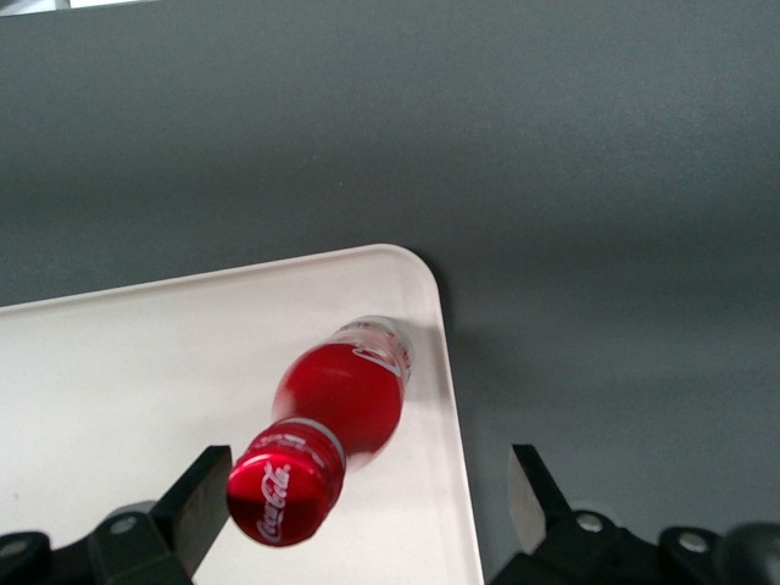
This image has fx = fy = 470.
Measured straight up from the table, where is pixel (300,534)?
7.2 inches.
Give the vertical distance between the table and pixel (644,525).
0.0 inches.
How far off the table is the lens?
11.5 inches.
